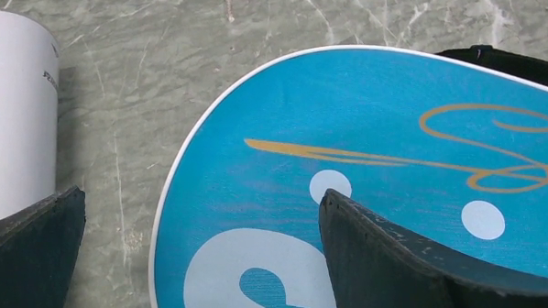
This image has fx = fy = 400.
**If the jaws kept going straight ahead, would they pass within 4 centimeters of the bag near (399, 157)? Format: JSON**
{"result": false}

